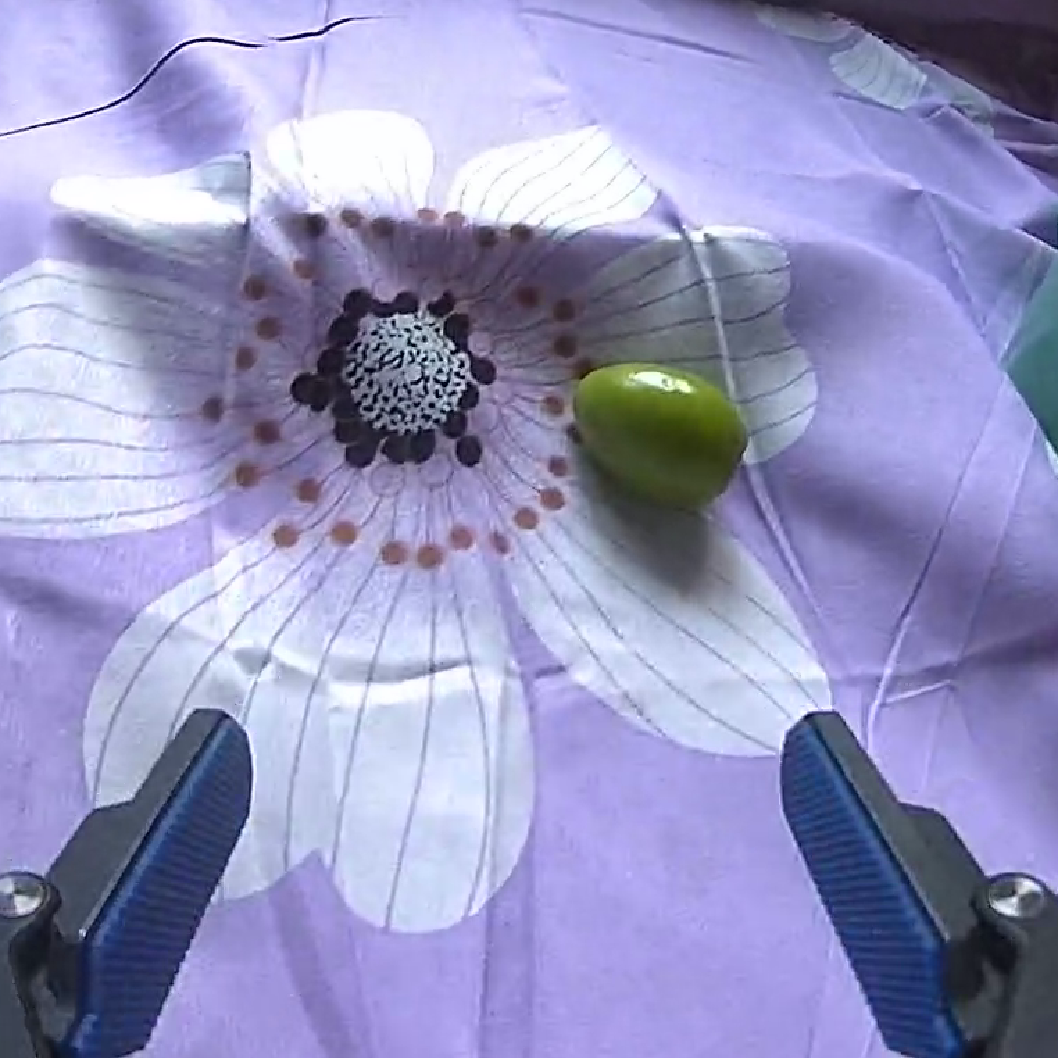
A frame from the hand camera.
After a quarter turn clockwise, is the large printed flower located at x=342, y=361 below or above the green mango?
above
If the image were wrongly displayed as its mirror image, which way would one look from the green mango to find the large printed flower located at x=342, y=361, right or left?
right
